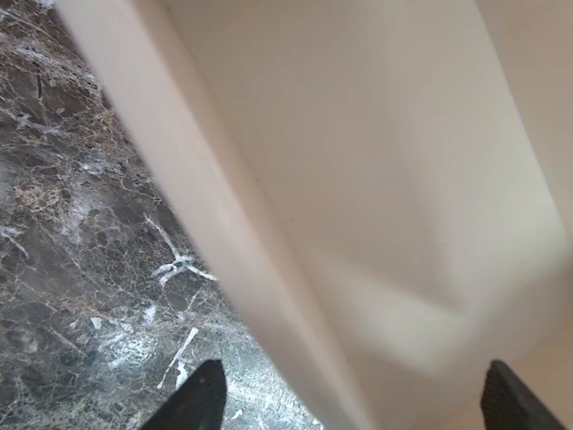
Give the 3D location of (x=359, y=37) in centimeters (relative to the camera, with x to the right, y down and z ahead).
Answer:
(2.0, -4.6, 9.2)

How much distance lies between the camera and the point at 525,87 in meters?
0.09

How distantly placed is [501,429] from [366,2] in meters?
0.11

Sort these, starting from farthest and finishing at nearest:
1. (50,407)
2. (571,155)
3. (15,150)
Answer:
(50,407), (15,150), (571,155)

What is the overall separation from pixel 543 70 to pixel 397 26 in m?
0.04

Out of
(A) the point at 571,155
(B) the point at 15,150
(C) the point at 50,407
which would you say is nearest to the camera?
(A) the point at 571,155

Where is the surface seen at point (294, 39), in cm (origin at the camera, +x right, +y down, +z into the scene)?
(0.2, -4.3, 9.0)

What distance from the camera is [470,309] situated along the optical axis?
0.340ft

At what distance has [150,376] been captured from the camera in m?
0.34

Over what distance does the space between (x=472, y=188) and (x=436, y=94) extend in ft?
0.10

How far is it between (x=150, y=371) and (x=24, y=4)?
0.29m

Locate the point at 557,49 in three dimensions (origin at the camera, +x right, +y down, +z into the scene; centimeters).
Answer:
(6.9, -4.0, 7.6)

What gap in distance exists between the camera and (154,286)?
334 millimetres

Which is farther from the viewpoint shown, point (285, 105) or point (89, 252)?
point (89, 252)

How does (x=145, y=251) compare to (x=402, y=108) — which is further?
(x=145, y=251)

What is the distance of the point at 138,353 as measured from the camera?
1.117ft

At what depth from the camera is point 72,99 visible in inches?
12.27

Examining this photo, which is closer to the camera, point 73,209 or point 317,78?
point 317,78

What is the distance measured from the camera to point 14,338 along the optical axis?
33.3 cm

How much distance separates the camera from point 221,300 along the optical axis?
339mm

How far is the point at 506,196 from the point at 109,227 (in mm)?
308

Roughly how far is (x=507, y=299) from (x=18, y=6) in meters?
0.38

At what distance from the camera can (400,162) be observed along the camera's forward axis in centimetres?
9.7
